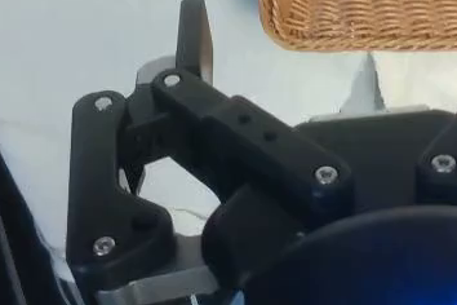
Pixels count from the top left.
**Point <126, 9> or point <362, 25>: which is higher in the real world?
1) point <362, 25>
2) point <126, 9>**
1)

